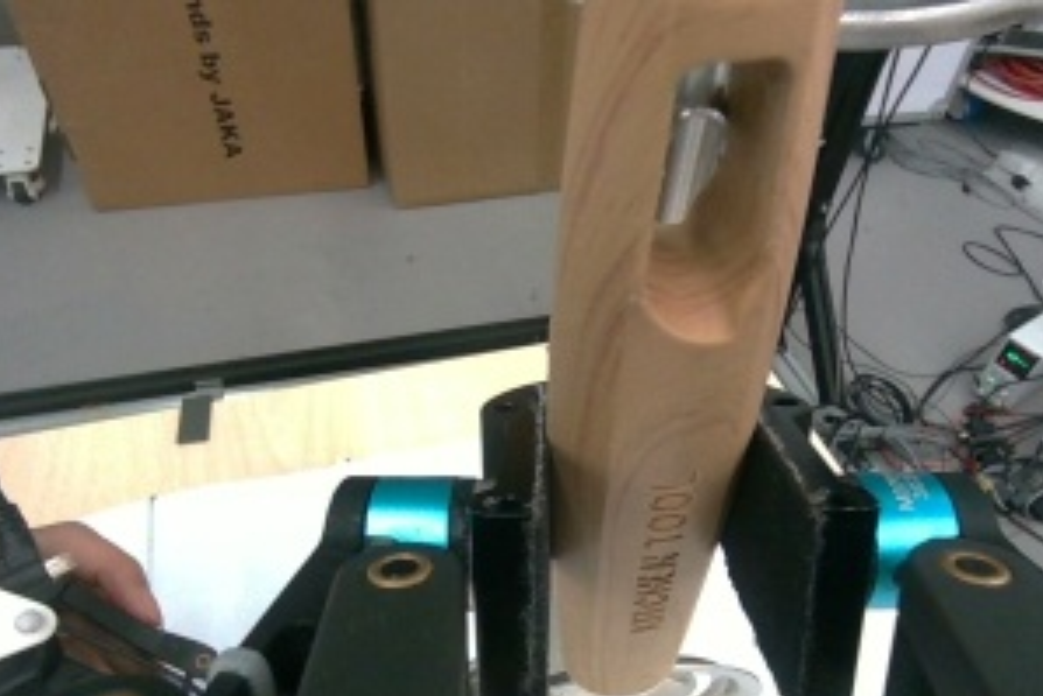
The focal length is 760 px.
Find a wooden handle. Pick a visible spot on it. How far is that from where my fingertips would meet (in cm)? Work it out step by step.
Where the fingertips would meet: at (618, 477), depth ~ 11.2 cm
Wooden handle: at (670, 292), depth ~ 8.3 cm
Forward = object depth - fingertip depth = 8.3 - 11.2 = -2.9 cm
Right of the fingertips ~ 0.3 cm
Down from the fingertips ~ -2.2 cm
Straight-line distance = sqrt(forward**2 + right**2 + down**2) = sqrt((-2.9)**2 + 0.3**2 + (-2.2)**2) = 3.7 cm
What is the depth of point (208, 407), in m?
0.555
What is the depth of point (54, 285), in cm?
158.2
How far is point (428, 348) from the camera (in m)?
1.526
